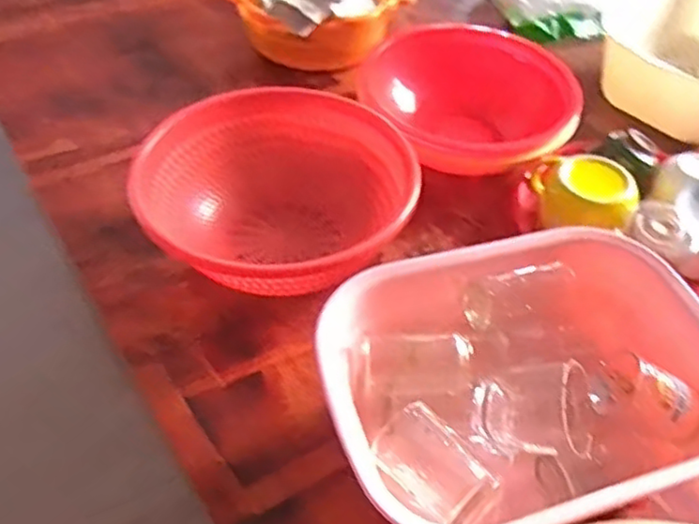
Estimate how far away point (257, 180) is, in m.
0.60
